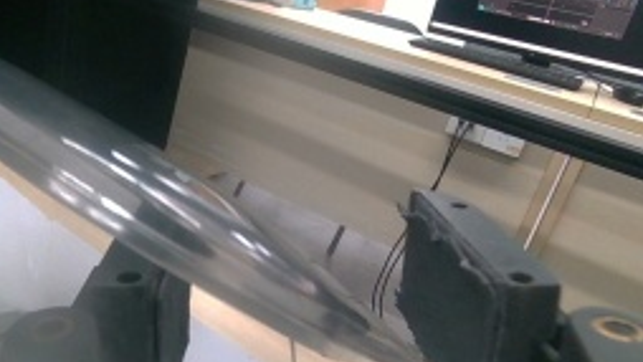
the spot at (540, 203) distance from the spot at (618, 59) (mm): 459
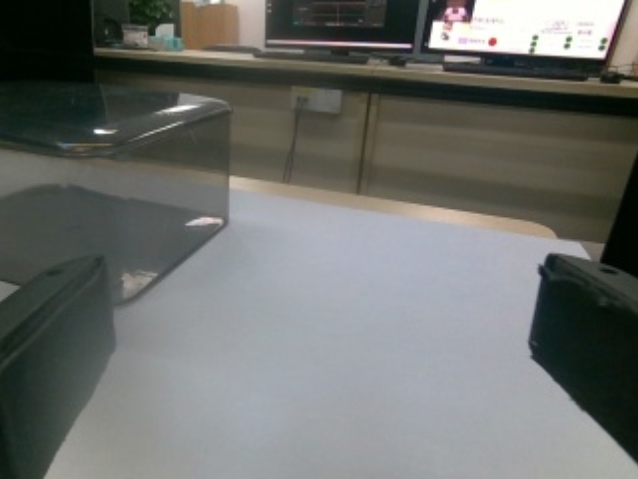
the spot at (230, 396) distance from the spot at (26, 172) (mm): 162
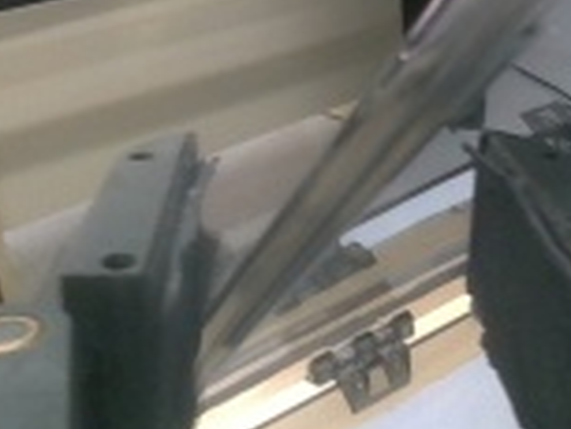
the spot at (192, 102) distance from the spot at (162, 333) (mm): 1473
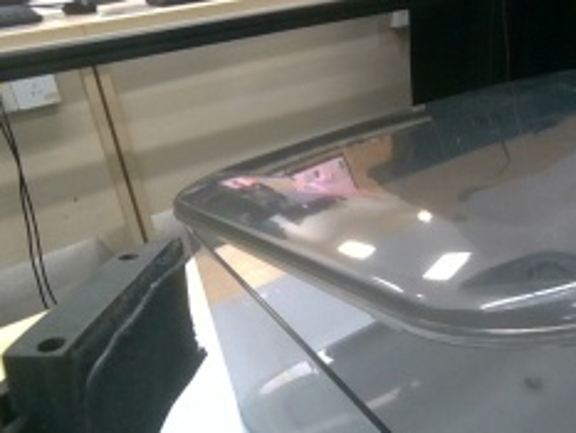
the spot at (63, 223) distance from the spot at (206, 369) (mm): 1188
